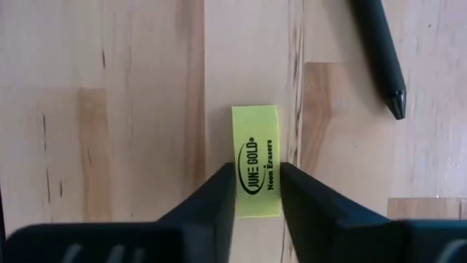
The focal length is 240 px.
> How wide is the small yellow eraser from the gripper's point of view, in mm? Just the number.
17
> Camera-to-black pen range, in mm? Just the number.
91
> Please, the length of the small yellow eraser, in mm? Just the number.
43
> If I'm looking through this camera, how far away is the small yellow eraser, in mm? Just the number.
90
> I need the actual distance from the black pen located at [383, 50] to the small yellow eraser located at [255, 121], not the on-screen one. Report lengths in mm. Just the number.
57
